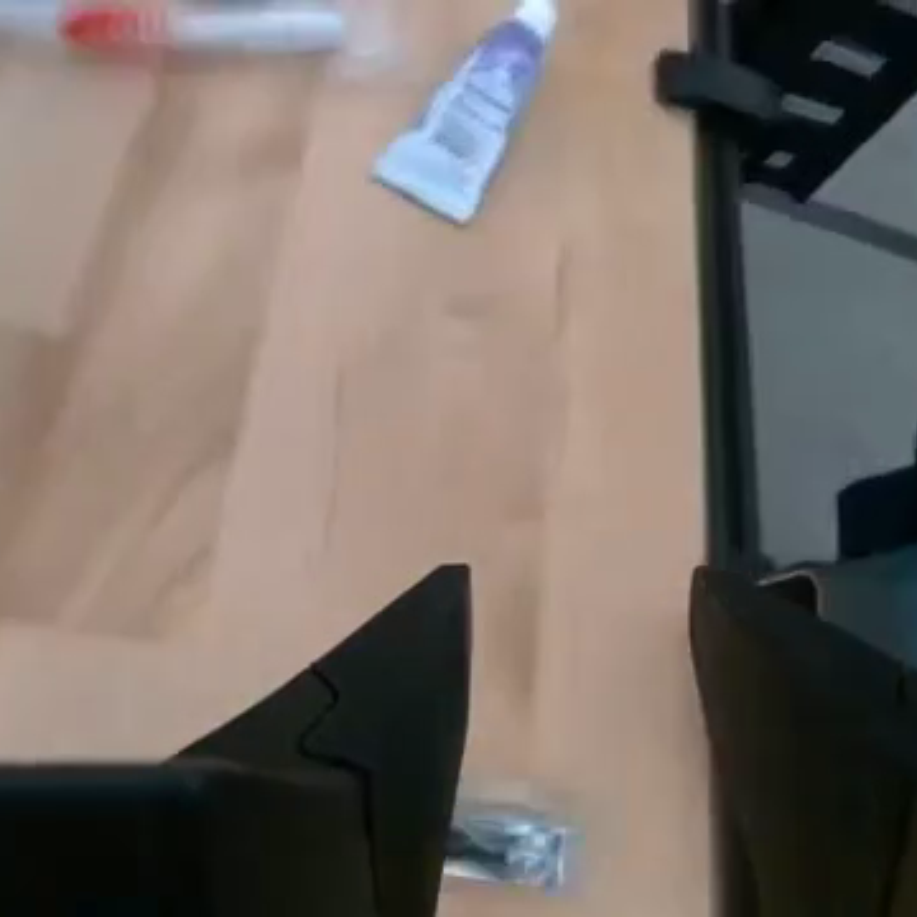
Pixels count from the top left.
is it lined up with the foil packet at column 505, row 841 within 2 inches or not no
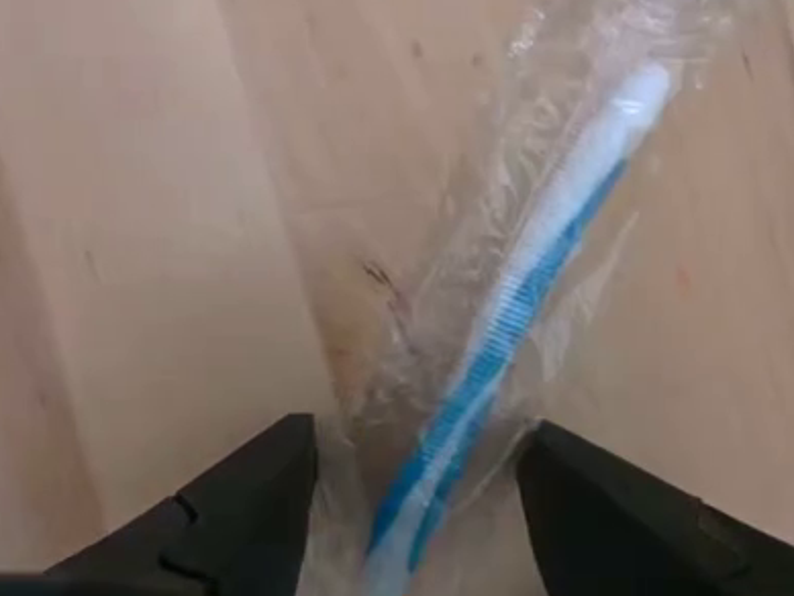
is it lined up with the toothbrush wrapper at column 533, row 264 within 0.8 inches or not no
